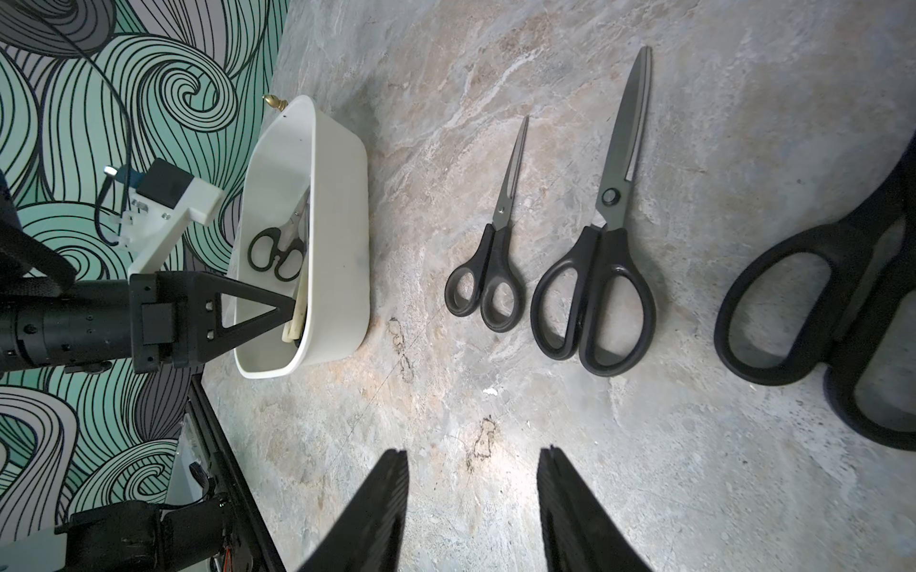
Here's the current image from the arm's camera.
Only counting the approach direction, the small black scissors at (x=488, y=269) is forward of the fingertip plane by fourteen centimetres.
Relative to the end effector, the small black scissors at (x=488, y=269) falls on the right.
